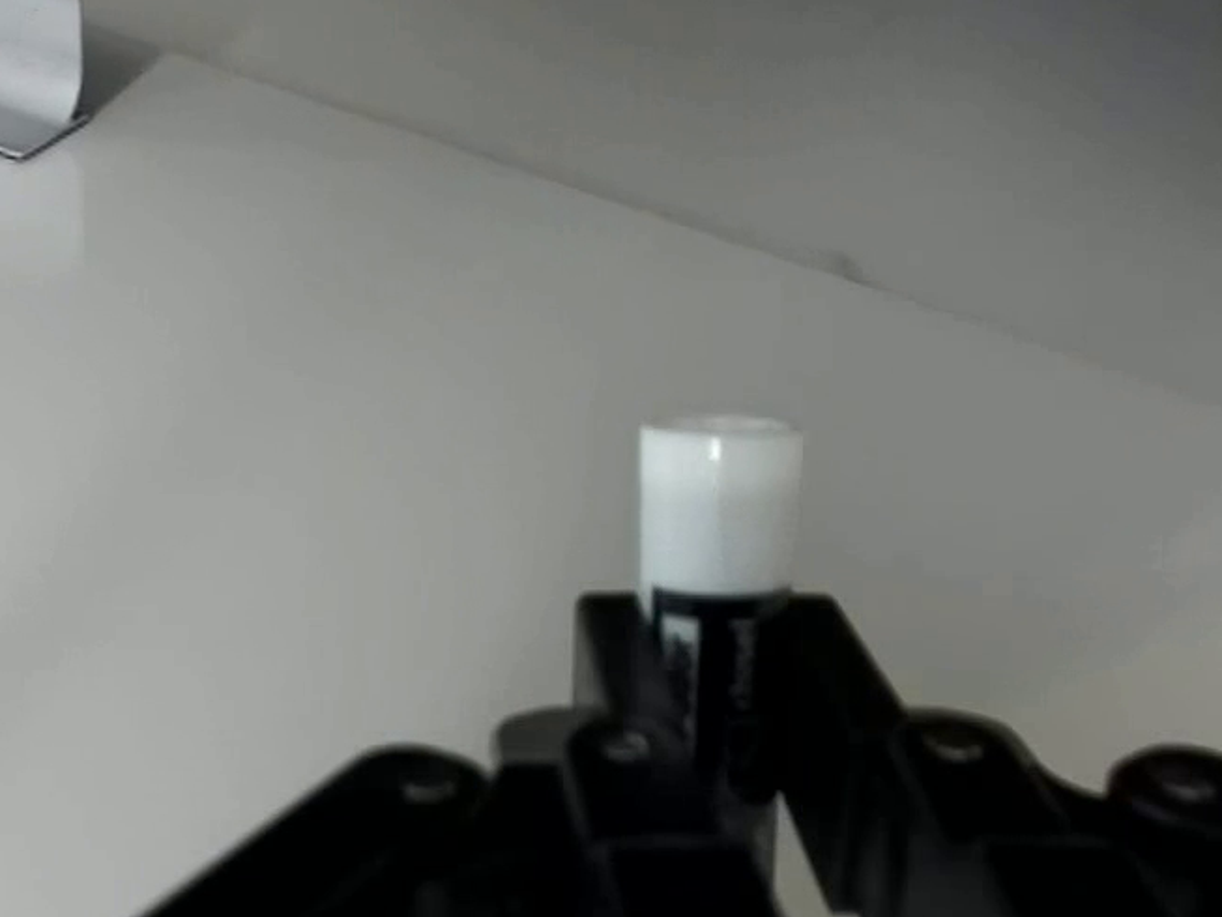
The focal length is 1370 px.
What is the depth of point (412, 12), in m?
0.650
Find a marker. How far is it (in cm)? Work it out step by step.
Location: (721, 457)
Edge pixels: (717, 779), (721, 416)
Apparent size = √((721 − 717)² + (779 − 416)²) = 363 px
Actual size ≈ 4.1 cm
Distance = focal length × actual size / apparent size = 1370 × 4.1 / 363 = 15.5 cm
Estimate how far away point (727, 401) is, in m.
0.401
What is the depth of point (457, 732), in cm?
29.0
